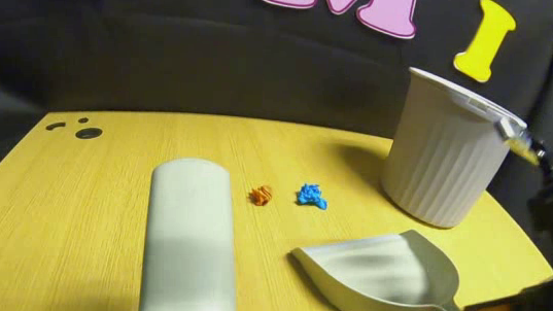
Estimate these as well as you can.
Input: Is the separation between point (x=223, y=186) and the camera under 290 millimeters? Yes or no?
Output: Yes.
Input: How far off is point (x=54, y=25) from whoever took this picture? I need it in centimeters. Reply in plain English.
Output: The distance between the lens and point (x=54, y=25) is 49.7 centimeters.
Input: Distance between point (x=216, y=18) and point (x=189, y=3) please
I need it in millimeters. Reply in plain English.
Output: distance from point (x=216, y=18) to point (x=189, y=3) is roughly 60 millimeters
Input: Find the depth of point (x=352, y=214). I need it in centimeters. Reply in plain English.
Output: The estimated depth of point (x=352, y=214) from the camera is 51.0 centimeters.
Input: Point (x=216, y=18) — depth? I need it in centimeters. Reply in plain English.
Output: From the lens, point (x=216, y=18) is about 58.9 centimeters away.
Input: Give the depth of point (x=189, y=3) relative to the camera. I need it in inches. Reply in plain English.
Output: Point (x=189, y=3) is at a depth of 21.8 inches.
